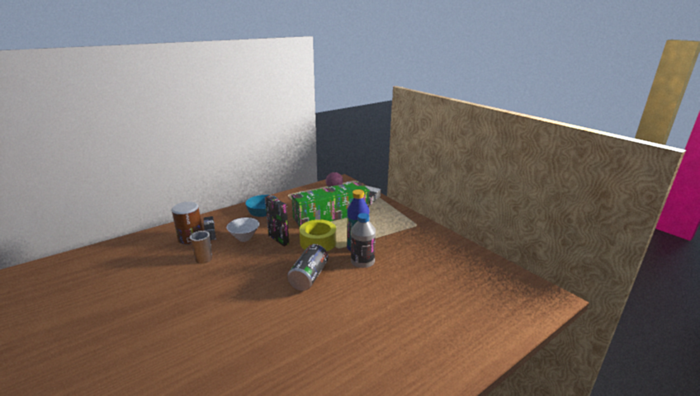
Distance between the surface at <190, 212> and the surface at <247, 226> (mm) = 173
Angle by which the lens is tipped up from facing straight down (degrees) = 64
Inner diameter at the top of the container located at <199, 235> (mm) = 43
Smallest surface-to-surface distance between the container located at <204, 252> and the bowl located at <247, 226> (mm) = 70
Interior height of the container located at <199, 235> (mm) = 70
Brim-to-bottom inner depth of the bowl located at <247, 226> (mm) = 40
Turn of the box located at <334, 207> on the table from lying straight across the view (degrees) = 26
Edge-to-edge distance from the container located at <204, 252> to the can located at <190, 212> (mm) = 67
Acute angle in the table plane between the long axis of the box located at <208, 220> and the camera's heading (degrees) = 20
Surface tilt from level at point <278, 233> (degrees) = 90
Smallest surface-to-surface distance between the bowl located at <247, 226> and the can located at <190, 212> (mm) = 77
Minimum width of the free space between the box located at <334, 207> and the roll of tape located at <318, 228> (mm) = 46
